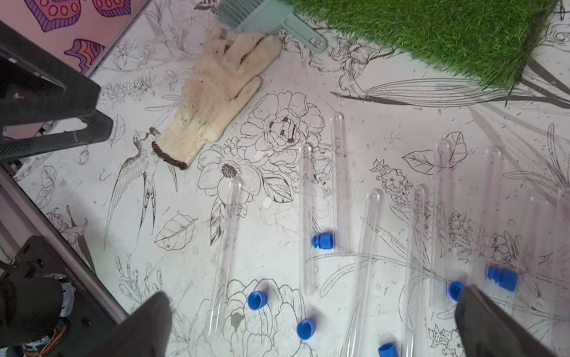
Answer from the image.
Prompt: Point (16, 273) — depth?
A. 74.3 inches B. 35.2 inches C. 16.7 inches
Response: C

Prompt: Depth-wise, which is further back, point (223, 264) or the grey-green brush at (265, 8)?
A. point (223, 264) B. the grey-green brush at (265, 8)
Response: B

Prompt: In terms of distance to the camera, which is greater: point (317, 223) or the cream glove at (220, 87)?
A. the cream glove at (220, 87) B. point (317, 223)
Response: A

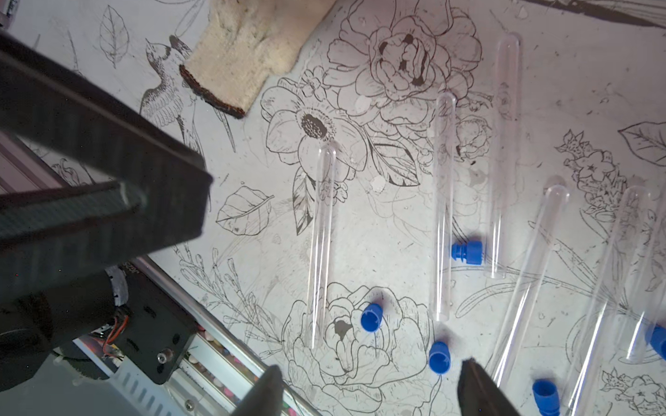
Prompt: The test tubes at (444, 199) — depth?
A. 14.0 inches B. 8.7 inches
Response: B

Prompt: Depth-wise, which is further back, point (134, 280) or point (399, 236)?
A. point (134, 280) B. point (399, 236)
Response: A

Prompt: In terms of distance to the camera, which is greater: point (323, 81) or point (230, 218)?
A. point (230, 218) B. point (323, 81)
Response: A

